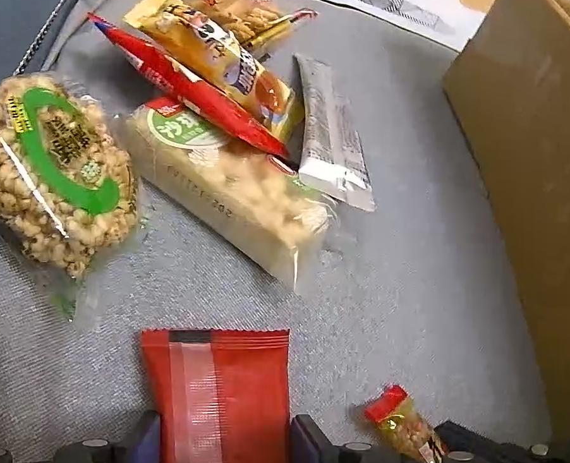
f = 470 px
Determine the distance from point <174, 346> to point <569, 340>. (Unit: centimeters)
Approx. 20.2 centimeters
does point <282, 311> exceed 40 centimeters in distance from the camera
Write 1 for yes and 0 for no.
0
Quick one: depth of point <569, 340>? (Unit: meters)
Approx. 0.214 meters
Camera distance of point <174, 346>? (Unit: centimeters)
Approx. 15.3 centimeters
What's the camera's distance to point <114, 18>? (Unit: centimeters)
Approx. 30.8 centimeters
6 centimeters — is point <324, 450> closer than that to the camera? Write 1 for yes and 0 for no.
0
